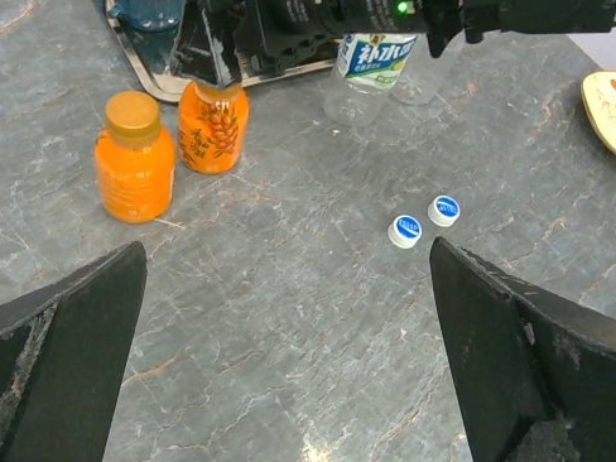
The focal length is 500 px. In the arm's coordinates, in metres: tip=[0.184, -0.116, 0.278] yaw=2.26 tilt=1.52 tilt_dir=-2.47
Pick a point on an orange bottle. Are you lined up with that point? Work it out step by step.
Orange bottle: pixel (133, 148)
Where the gripper would land if it went straight down: (213, 430)
Error right in the picture ≈ -0.084 m
Error up in the picture ≈ 0.173 m
Picture right, in the arm's axes = (cos(yaw), sin(yaw)) = (cos(2.26), sin(2.26)) = (-0.636, 0.772)
Picture up, in the arm's axes = (-sin(yaw), cos(yaw)) = (-0.772, -0.636)
Move = error right × picture right + error up × picture up = -0.084 × (-0.636, 0.772) + 0.173 × (-0.772, -0.636) = (-0.080, -0.175) m
Target = tip + move = (0.184, -0.116) + (-0.080, -0.175) = (0.104, -0.291) m
Length of the move = √((-0.080)² + (-0.175)²) = 0.192 m
Lined up (within 0.02 m)? 0.192 ≥ 0.02, so no
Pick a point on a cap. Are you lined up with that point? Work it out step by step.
Cap: pixel (405, 230)
Where the gripper would land if it went straight down: (213, 430)
Error right in the picture ≈ 0.169 m
Error up in the picture ≈ 0.183 m
Picture right, in the arm's axes = (cos(yaw), sin(yaw)) = (cos(2.26), sin(2.26)) = (-0.636, 0.772)
Picture up, in the arm's axes = (-sin(yaw), cos(yaw)) = (-0.772, -0.636)
Move = error right × picture right + error up × picture up = 0.169 × (-0.636, 0.772) + 0.183 × (-0.772, -0.636) = (-0.249, 0.014) m
Target = tip + move = (0.184, -0.116) + (-0.249, 0.014) = (-0.065, -0.102) m
Length of the move = √((-0.249)² + 0.014²) = 0.249 m
Lined up (within 0.02 m)? 0.249 ≥ 0.02, so no
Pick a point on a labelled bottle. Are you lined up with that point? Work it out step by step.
Labelled bottle: pixel (371, 59)
Where the gripper would land if it went straight down: (213, 430)
Error right in the picture ≈ 0.117 m
Error up in the picture ≈ 0.320 m
Picture right, in the arm's axes = (cos(yaw), sin(yaw)) = (cos(2.26), sin(2.26)) = (-0.636, 0.772)
Picture up, in the arm's axes = (-sin(yaw), cos(yaw)) = (-0.772, -0.636)
Move = error right × picture right + error up × picture up = 0.117 × (-0.636, 0.772) + 0.320 × (-0.772, -0.636) = (-0.321, -0.113) m
Target = tip + move = (0.184, -0.116) + (-0.321, -0.113) = (-0.137, -0.229) m
Length of the move = √((-0.321)² + (-0.113)²) = 0.340 m
Lined up (within 0.02 m)? 0.340 ≥ 0.02, so no
